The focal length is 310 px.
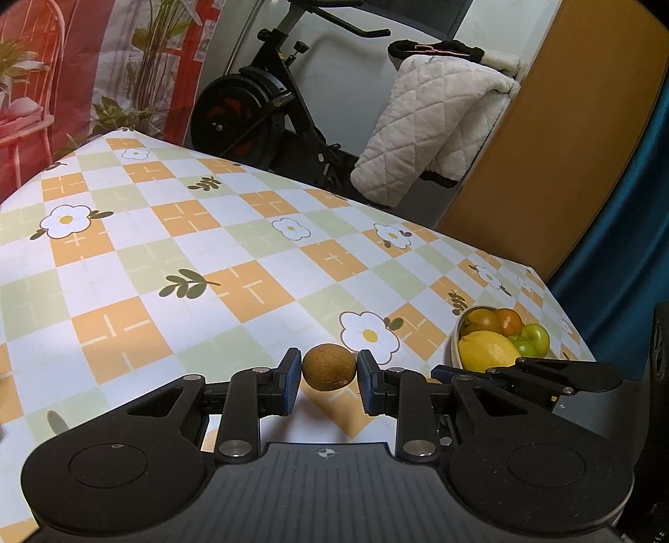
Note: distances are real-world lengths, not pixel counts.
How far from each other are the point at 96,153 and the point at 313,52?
1.17m

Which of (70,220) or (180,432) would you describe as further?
(70,220)

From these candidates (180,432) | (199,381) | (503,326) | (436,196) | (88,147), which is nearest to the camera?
(180,432)

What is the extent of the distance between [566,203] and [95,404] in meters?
0.81

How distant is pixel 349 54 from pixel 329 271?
3.949 feet

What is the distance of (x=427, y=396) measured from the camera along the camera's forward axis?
88 millimetres

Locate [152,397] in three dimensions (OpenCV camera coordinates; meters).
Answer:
(-0.053, 0.035, 0.081)

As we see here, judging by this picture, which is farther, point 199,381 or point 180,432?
point 199,381

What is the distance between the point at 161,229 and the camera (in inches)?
9.94

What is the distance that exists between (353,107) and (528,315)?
1106 millimetres

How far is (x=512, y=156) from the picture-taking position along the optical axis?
21.46 inches

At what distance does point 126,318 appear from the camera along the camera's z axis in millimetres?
176

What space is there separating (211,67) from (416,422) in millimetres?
1534

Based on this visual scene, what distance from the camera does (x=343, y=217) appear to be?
0.40 m

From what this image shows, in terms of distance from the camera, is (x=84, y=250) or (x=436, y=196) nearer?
(x=84, y=250)

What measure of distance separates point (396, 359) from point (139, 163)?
1.214ft

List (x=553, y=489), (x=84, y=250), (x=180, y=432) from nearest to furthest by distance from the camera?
(x=553, y=489) → (x=180, y=432) → (x=84, y=250)

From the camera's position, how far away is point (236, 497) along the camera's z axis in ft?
0.14

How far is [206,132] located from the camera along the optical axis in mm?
1123

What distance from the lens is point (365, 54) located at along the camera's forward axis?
1025 mm

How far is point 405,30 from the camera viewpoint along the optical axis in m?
0.90

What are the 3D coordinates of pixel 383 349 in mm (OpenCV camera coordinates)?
(45, 55, 250)

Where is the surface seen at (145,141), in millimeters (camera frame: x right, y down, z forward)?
(-270, -211, 374)
